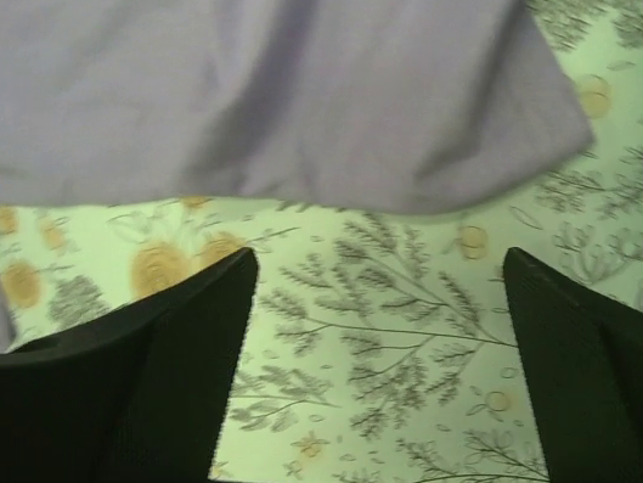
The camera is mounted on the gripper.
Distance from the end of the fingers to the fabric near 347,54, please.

9.3cm

